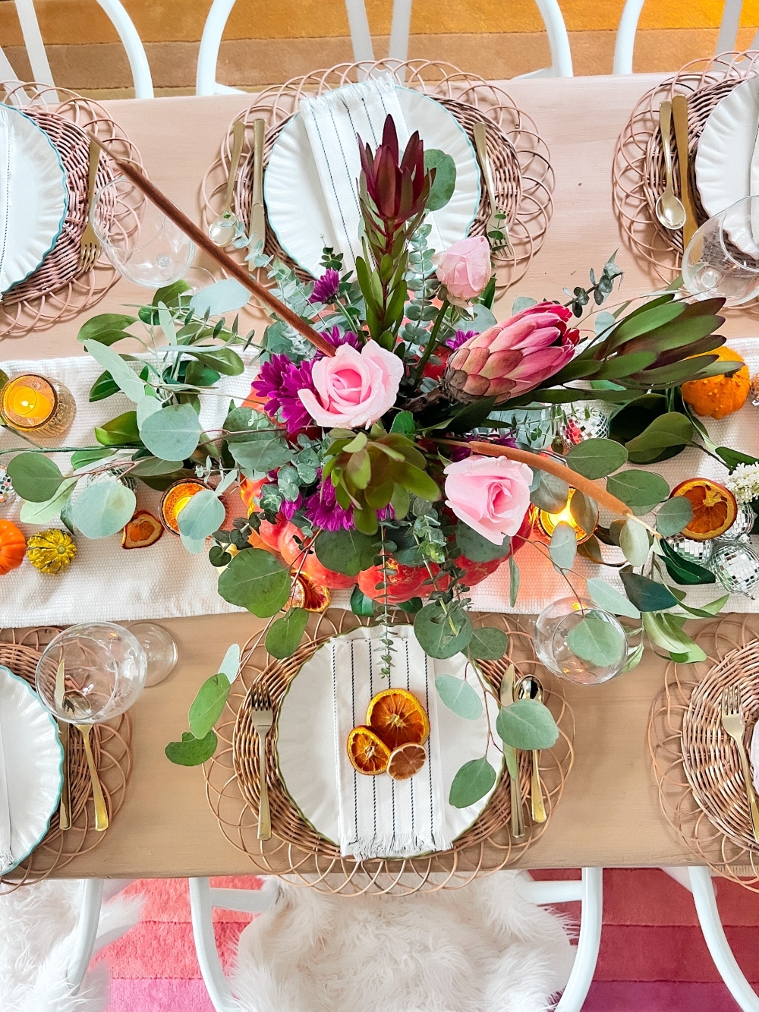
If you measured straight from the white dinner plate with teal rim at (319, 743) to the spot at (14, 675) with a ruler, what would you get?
Roughly 0.38 m in a straight line.

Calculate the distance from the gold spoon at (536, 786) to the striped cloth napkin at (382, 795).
0.18 m

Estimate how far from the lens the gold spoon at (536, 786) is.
The gold spoon at (536, 786) sits about 1.20 m away.

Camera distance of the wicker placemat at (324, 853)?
Somewhere near 1.22 m.

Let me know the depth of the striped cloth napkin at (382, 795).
Depth: 1.21 m.

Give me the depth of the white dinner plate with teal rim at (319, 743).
Maybe 1.23 m.

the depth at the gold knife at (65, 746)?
1.23 m, roughly.

